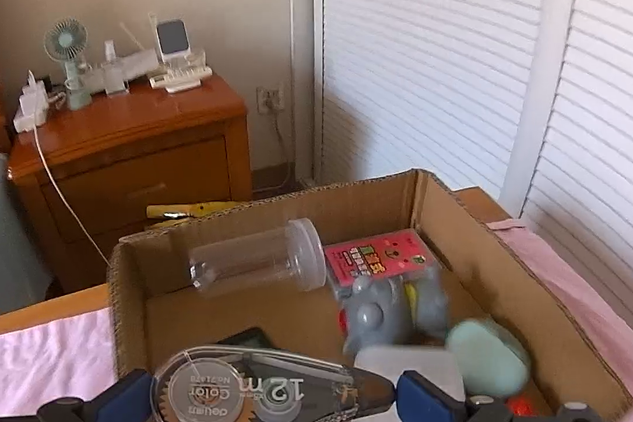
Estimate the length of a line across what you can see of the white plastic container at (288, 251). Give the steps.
Actual size ≈ 9.1 cm
Opposite edges: (192, 280), (322, 249)
Apparent size = √((322 - 192)² + (280 - 249)²) = 134 px
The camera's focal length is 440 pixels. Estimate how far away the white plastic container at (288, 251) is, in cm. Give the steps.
Distance from the camera = focal length × actual size / apparent size = 440 × 9.1 / 134 = 29.9 cm
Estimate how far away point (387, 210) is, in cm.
35.5
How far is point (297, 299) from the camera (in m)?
0.323
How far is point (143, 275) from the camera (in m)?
0.314
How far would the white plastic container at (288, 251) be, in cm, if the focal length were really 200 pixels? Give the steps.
Distance from the camera = focal length × actual size / apparent size = 200 × 9.1 / 134 = 13.6 cm
